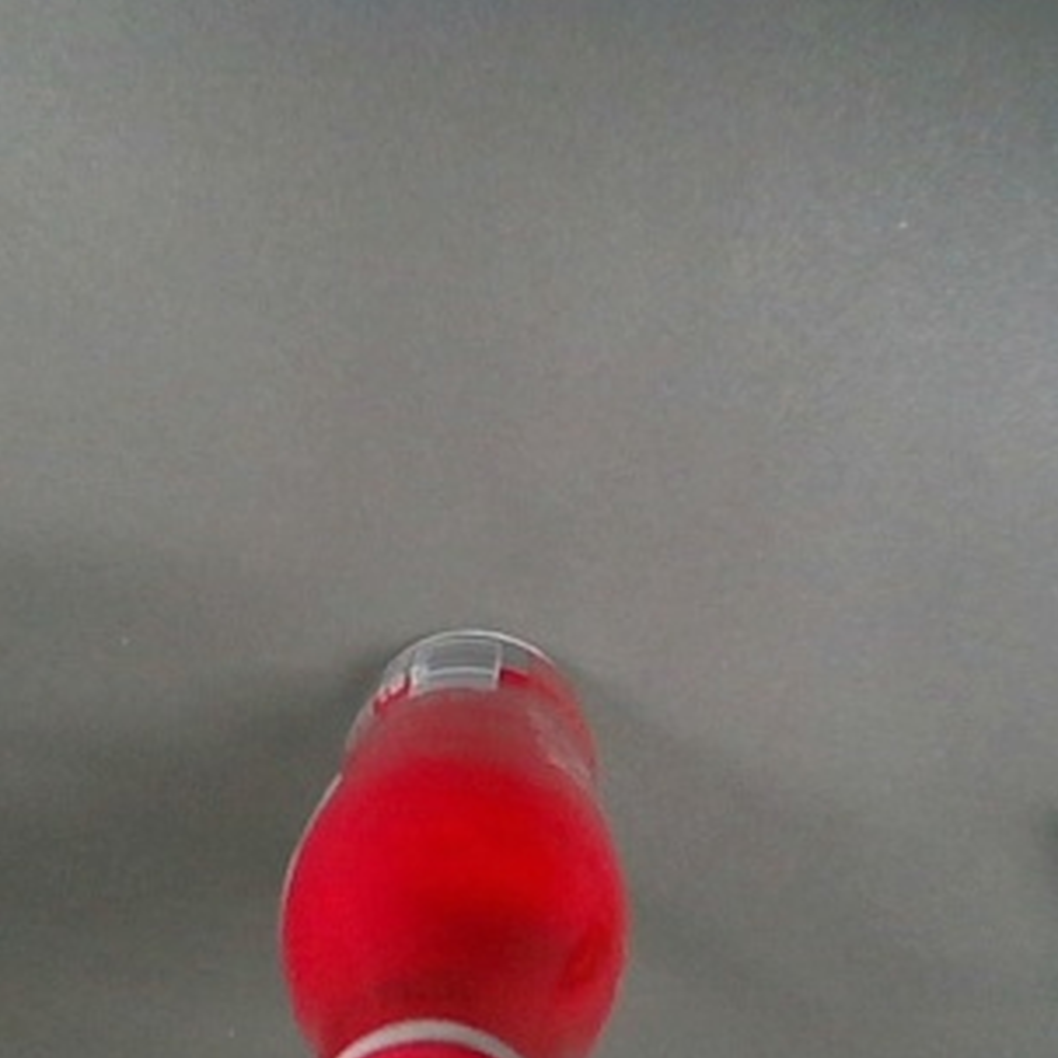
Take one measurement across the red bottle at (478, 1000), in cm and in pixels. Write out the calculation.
Physical size ≈ 4.2 cm
Edges: (293, 998), (608, 1002)
Size in pixels = √((608 − 293)² + (1002 − 998)²) = 315 px
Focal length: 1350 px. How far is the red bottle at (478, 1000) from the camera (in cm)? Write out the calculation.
Distance from the camera = focal length × physical size / size in pixels = 1350 × 4.2 / 315 = 18.0 cm
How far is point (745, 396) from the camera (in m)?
0.295
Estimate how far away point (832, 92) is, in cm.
28.3
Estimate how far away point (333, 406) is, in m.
0.296
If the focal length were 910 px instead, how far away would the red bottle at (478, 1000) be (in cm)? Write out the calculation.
Distance from the camera = focal length × physical size / size in pixels = 910 × 4.2 / 315 = 12.1 cm
